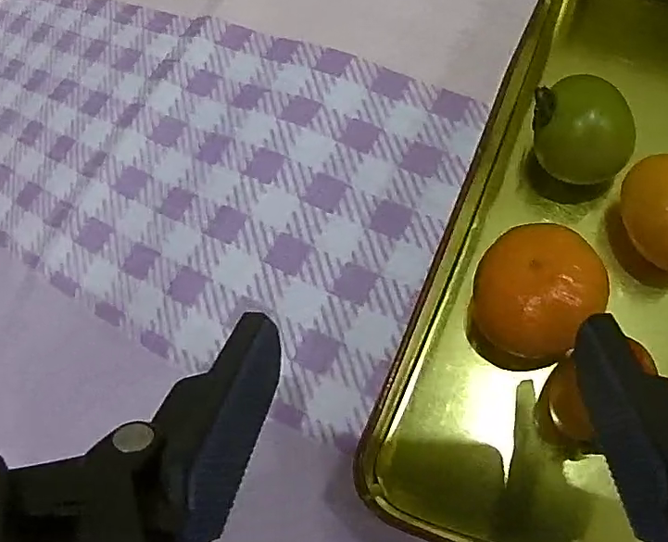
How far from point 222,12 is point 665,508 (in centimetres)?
26.2

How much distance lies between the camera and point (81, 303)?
0.210m

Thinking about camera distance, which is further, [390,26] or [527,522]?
[390,26]

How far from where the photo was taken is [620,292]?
17.5 centimetres

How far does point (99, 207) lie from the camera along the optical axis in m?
0.223

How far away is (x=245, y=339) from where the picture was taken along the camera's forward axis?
0.350ft

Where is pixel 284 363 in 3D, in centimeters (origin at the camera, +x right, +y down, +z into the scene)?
(-1.7, 3.1, 19.0)

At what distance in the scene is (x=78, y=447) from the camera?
0.627 ft

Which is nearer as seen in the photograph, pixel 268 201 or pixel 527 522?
pixel 527 522

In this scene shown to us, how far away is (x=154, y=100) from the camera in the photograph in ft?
0.778

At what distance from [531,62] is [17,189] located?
0.227 m

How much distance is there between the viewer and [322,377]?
0.608 ft

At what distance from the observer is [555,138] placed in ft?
0.558

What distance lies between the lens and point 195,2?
0.842 ft

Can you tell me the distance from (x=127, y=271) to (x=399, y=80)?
0.131 m

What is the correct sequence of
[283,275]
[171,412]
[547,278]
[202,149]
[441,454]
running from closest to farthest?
[171,412] → [547,278] → [441,454] → [283,275] → [202,149]

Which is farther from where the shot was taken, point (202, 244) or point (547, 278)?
point (202, 244)

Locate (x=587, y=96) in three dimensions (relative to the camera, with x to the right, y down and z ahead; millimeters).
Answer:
(81, -55, 165)

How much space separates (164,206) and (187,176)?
1.5cm

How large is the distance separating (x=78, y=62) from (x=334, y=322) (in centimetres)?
19.0

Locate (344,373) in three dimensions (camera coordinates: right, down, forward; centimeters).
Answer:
(0.3, 3.4, 18.5)

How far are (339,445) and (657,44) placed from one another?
206mm

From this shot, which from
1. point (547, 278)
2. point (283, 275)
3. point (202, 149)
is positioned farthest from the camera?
point (202, 149)
